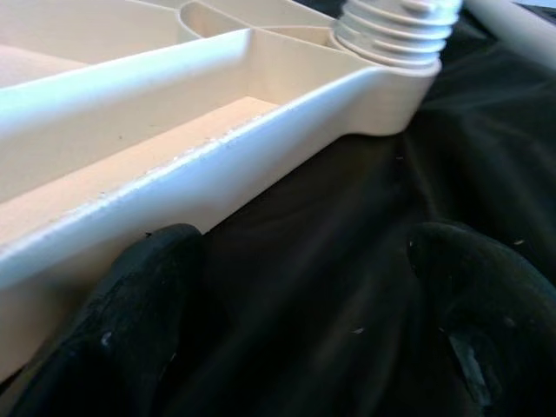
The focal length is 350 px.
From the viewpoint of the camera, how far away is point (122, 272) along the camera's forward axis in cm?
6.7

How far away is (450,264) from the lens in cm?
7.9

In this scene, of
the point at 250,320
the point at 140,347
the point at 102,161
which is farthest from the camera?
the point at 102,161

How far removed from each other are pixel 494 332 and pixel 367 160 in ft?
0.41

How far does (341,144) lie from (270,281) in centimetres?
10.4

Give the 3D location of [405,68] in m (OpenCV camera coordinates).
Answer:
(0.061, -0.065, 0.170)

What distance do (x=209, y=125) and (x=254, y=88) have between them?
1.47 inches

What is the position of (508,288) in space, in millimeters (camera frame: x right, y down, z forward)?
(42, 16, 64)

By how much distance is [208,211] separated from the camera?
105 millimetres

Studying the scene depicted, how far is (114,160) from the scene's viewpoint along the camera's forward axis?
14.5 centimetres

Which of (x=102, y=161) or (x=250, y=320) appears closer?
(x=250, y=320)

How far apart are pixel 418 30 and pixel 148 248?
0.517 ft

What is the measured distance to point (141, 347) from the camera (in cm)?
6.5

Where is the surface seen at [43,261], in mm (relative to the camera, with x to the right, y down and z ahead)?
(-46, 12, 68)

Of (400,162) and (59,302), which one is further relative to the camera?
(400,162)

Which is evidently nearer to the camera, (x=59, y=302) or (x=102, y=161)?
(x=59, y=302)

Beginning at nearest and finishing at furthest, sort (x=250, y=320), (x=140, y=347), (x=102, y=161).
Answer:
1. (x=140, y=347)
2. (x=250, y=320)
3. (x=102, y=161)

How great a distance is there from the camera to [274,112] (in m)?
0.11

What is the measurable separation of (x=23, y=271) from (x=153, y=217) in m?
0.03

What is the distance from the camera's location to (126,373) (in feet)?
0.20

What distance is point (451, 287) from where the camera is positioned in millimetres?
79

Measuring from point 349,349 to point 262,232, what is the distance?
50mm

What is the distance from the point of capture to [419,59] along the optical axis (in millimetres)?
171
